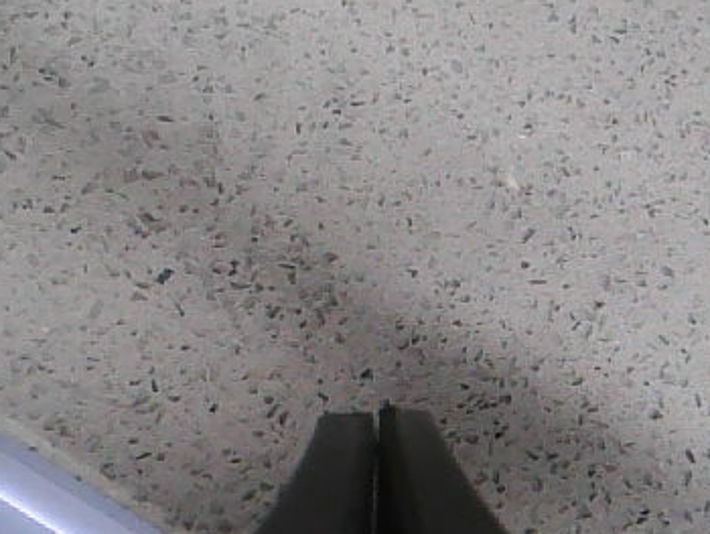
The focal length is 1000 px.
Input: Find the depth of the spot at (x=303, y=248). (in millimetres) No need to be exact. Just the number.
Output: 221
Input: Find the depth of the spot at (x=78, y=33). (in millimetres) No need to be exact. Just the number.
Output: 236
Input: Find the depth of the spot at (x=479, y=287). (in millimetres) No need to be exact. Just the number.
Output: 222
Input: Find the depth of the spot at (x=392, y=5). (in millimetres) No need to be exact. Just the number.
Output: 250
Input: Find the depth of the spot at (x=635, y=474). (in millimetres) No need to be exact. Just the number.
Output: 209
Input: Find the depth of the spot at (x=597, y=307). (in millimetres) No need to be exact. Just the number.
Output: 223
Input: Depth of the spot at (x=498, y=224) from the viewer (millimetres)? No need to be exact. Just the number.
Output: 229
